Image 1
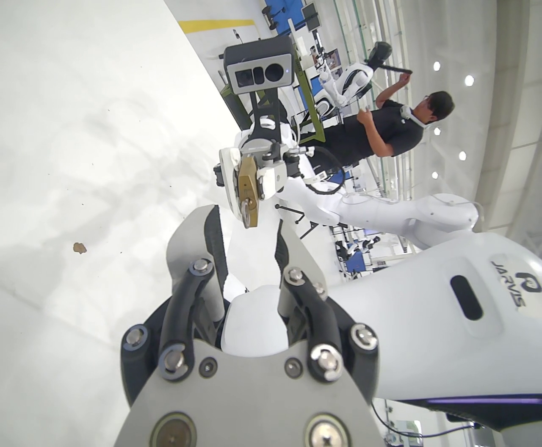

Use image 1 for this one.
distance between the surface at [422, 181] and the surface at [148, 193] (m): 6.4
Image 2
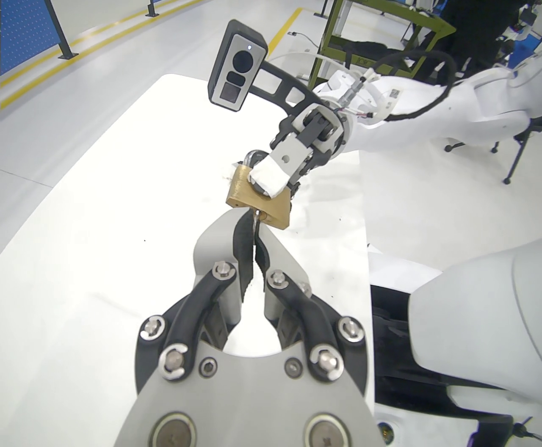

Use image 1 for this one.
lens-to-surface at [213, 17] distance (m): 2.2
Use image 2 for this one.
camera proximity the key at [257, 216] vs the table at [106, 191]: key
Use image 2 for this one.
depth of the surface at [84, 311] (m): 0.3
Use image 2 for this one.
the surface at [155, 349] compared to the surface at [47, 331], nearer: surface at [155, 349]
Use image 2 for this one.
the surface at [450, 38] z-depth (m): 1.1
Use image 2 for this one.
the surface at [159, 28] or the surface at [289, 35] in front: surface at [159, 28]
